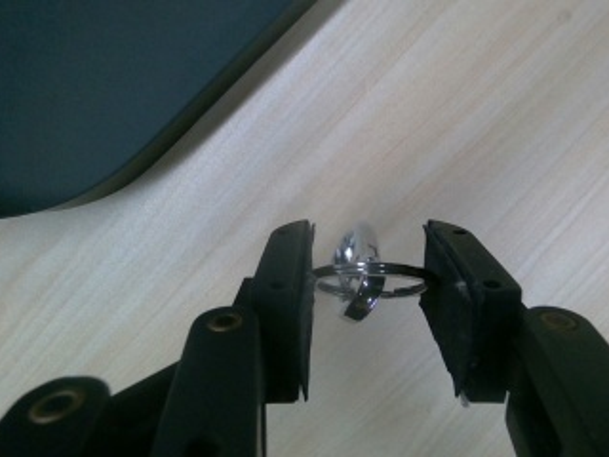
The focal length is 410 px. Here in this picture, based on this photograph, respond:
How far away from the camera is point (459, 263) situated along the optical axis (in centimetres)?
8.3

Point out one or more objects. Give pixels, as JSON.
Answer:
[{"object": "silver key ring", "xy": [398, 271]}]

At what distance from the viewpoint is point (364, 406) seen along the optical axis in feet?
0.631

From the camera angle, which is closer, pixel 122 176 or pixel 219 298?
pixel 122 176

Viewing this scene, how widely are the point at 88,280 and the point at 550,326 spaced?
0.173 m

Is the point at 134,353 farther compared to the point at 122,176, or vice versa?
the point at 134,353

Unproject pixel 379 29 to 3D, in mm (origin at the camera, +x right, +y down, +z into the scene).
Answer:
(32, -83, 171)

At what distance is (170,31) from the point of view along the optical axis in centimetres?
16.7

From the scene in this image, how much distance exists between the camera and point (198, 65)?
0.554ft

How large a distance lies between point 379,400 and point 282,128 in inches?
5.20

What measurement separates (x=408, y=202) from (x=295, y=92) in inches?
2.66

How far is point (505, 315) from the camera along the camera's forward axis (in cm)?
7.3

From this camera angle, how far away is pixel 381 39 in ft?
0.563

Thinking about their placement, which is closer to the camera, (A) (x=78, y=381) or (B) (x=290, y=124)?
(A) (x=78, y=381)

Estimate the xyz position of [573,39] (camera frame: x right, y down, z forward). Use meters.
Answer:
(0.120, -0.084, 0.175)

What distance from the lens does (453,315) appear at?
8.5 centimetres

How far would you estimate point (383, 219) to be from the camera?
181 mm

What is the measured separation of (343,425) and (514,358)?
140mm
